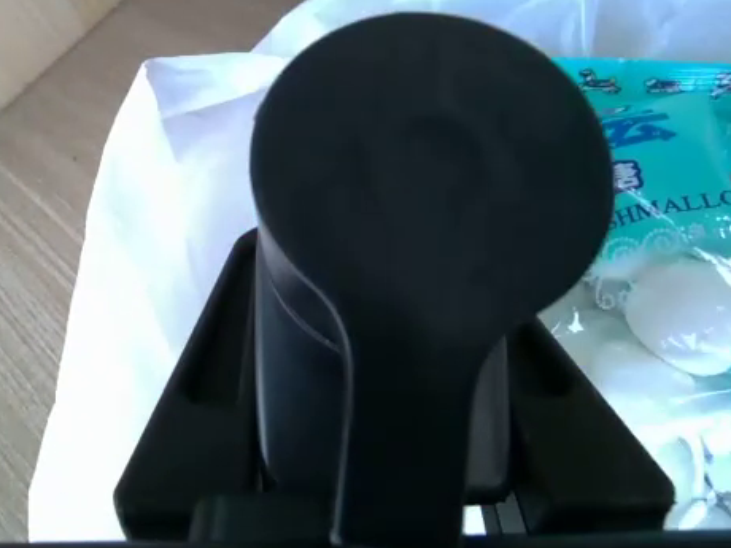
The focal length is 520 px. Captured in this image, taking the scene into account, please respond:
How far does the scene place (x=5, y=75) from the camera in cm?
31.1

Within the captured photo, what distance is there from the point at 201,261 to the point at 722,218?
0.150 meters

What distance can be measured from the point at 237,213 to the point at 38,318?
0.130 meters

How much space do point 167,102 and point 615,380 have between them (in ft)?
0.549

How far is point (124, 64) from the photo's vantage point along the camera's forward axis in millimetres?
321

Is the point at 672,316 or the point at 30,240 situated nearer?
the point at 672,316

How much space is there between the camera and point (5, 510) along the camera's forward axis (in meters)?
0.196

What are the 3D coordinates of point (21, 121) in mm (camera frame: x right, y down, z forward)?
(-221, -99, 307)

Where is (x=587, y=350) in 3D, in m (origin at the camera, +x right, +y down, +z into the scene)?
(0.055, 0.019, 0.137)

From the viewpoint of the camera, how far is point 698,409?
0.431 feet

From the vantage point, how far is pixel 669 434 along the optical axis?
13.2cm

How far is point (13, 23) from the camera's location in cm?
30.0

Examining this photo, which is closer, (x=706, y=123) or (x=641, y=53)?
(x=706, y=123)

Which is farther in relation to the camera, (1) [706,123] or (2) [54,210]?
(2) [54,210]

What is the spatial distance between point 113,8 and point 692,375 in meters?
0.398

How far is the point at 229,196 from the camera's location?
0.187m

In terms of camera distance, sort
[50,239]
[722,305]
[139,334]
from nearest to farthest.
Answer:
[722,305], [139,334], [50,239]

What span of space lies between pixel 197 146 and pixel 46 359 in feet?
0.424

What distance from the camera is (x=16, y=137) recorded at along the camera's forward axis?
0.985 ft

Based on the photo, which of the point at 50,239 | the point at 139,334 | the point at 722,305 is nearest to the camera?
the point at 722,305

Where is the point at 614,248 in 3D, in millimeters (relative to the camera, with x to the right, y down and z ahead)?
(60, -6, 133)

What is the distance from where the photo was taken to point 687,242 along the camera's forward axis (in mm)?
125
